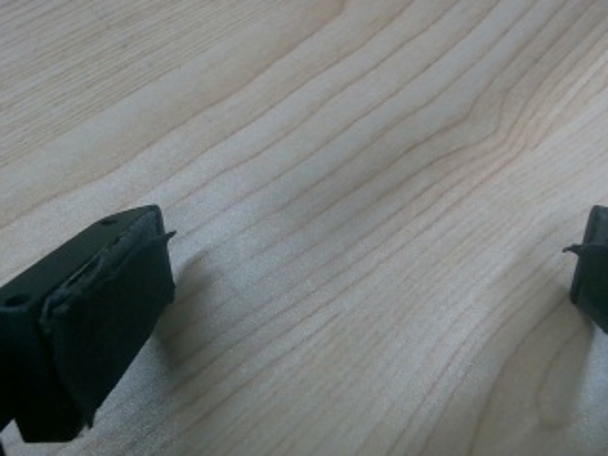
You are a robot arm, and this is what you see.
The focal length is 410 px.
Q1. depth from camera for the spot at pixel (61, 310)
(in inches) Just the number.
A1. 2.3

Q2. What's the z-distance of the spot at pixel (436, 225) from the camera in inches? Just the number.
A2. 4.1

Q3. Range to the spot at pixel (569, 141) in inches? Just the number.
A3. 4.4

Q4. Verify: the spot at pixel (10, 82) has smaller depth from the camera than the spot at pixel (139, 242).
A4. No

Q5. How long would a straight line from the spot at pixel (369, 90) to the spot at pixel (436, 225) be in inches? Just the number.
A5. 1.8

